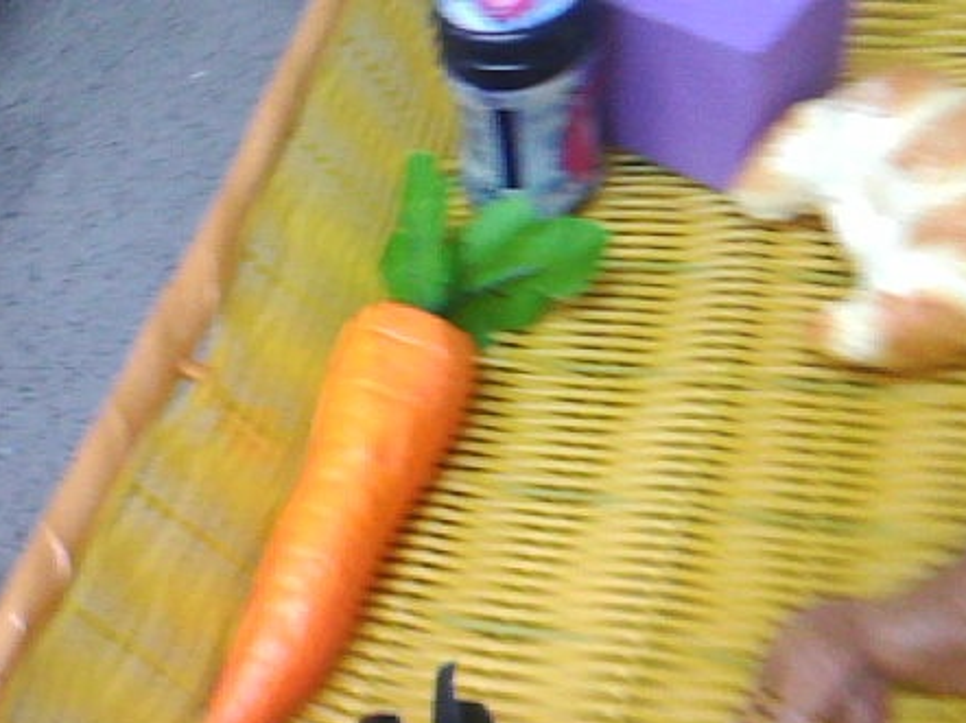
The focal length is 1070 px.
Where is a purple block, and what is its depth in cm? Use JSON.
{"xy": [702, 70], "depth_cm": 32.6}
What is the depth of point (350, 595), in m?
0.282
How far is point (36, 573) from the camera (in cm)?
24.9
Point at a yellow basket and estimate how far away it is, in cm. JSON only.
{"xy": [667, 470], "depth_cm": 31.3}
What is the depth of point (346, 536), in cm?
28.3
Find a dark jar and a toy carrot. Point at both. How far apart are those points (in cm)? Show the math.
Dark jar: at (523, 64), depth ≈ 30.6 cm
Toy carrot: at (401, 376), depth ≈ 29.9 cm
Difference across the image ≈ 9.6 cm
Depth difference = 30.6 − 29.9 = 0.7 cm
Distance = √(difference across the image² + depth difference²) = √(9.6² + 0.7²) = 9.6 cm
